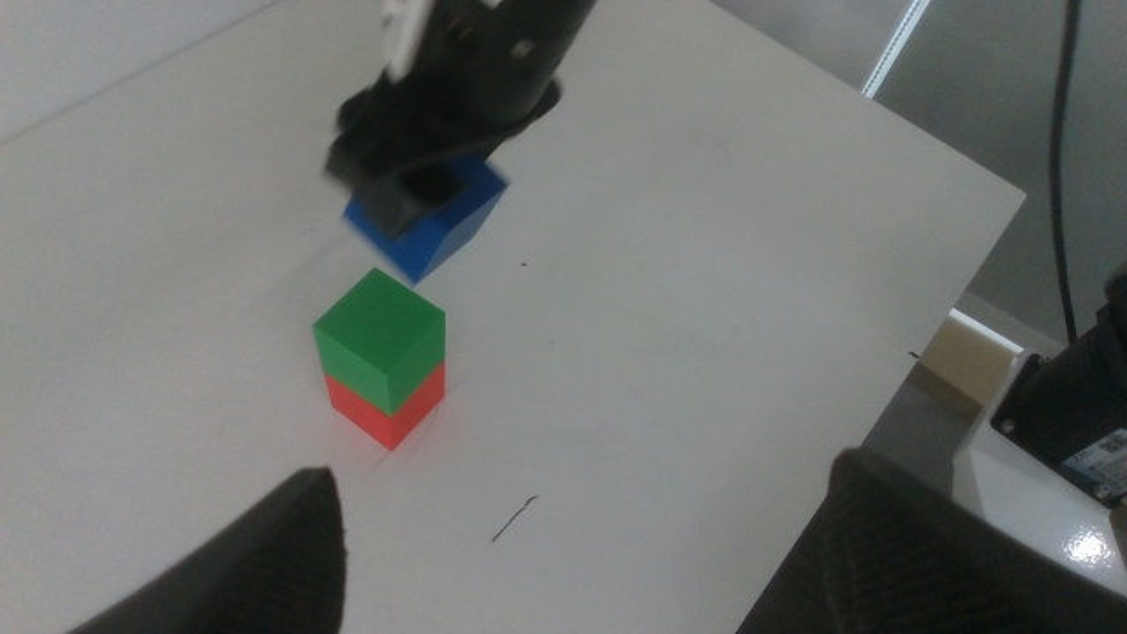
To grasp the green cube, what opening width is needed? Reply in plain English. Edge to edge, the green cube spans 67 mm.
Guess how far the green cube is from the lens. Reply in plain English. The camera is separated from the green cube by 417 mm.
